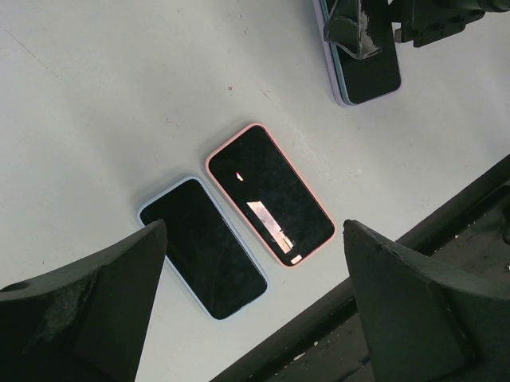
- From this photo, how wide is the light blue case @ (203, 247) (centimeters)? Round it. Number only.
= 8
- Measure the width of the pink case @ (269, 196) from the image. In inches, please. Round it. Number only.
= 3
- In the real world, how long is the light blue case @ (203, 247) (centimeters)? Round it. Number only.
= 15
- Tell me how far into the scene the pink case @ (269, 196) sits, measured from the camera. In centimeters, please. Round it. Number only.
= 32
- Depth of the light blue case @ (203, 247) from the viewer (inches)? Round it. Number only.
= 13
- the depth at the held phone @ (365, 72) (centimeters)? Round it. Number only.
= 31
